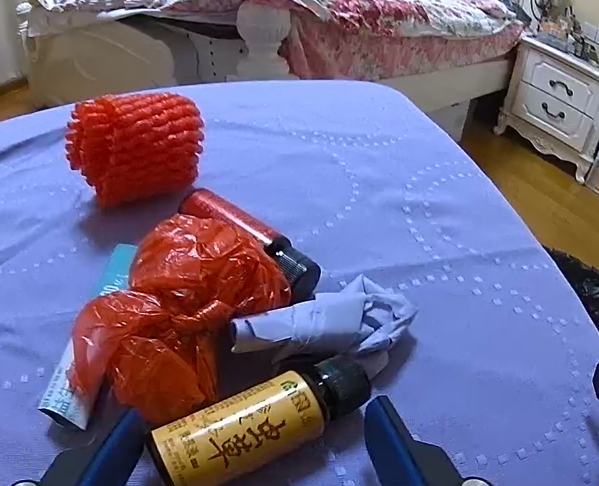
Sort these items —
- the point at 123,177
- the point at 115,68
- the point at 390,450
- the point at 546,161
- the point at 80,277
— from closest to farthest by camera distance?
the point at 390,450
the point at 80,277
the point at 123,177
the point at 115,68
the point at 546,161

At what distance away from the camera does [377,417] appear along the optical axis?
101mm

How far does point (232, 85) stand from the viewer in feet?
1.17

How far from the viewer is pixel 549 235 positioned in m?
1.29

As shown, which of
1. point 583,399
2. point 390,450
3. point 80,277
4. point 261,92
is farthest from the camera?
point 261,92

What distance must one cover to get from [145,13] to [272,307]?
958 mm

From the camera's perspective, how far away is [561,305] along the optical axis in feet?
0.58

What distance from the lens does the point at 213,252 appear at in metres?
0.13

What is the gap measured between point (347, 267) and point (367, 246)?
0.063 ft

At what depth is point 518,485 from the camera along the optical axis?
0.365 ft

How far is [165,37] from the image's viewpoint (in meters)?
0.82

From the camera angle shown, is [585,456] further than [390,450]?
Yes

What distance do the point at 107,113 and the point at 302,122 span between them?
6.05 inches

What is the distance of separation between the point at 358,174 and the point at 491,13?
5.410 ft

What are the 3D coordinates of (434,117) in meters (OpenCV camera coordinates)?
(0.489, -0.463, 1.392)

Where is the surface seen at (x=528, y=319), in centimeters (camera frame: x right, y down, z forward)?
(10.8, 3.1, 16.9)

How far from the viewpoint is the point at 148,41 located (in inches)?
34.14

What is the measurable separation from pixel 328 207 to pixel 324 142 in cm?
7.4

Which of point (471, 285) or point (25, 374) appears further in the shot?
point (471, 285)

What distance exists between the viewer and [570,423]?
129 millimetres

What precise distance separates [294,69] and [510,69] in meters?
1.54

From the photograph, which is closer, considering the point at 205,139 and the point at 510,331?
the point at 510,331

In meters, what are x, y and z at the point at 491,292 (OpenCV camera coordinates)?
(0.092, 0.020, 0.180)
